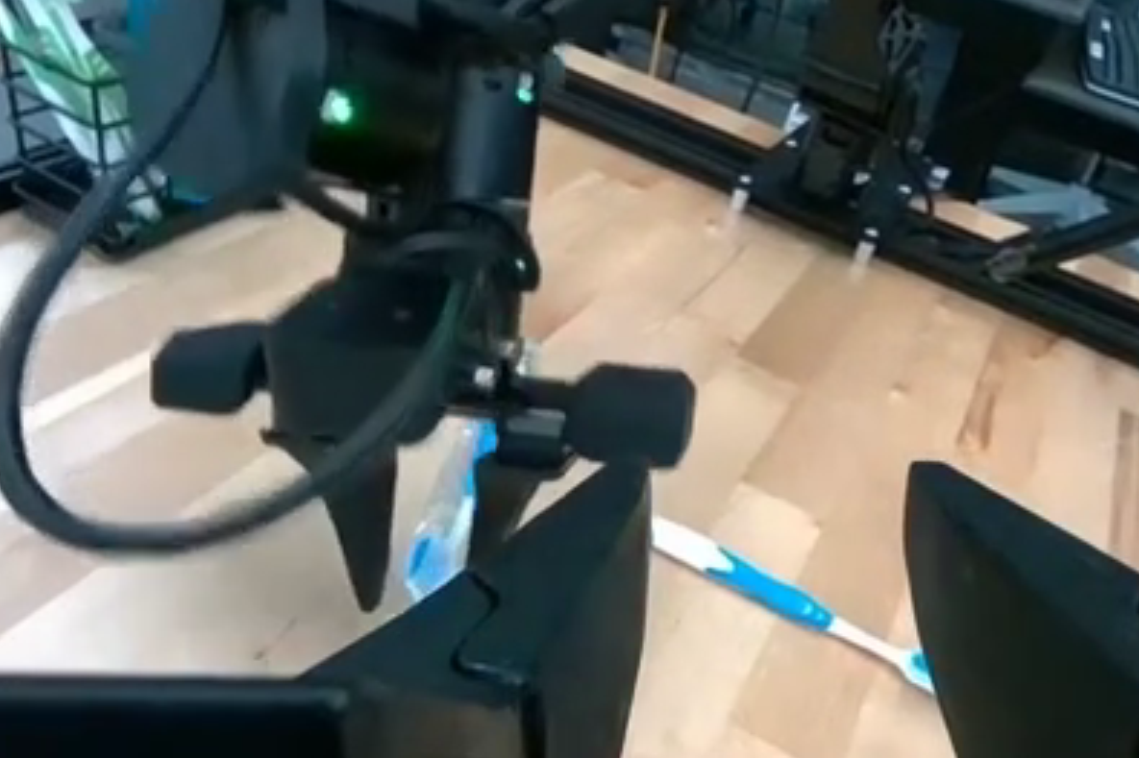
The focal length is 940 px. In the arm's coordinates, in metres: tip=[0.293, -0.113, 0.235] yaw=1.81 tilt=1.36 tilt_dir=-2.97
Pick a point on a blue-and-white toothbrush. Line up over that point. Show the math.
Blue-and-white toothbrush: at (684, 543)
Going straight down, the gripper lands: below the picture
Error right in the picture ≈ 0.054 m
Error up in the picture ≈ 0.232 m
Picture right, in the arm's axes = (cos(yaw), sin(yaw)) = (cos(1.81), sin(1.81)) = (-0.237, 0.972)
Picture up, in the arm's axes = (-sin(yaw), cos(yaw)) = (-0.972, -0.237)
Move = error right · picture right + error up · picture up = 0.054 · (-0.237, 0.972) + 0.232 · (-0.972, -0.237) = (-0.238, -0.002) m
Goal = tip + move = (0.293, -0.113) + (-0.238, -0.002) = (0.055, -0.115) m
Length of the move = √((-0.238)² + (-0.002)²) = 0.238 m
Lined up already (within 0.02 m)? 0.238 ≥ 0.02, so no
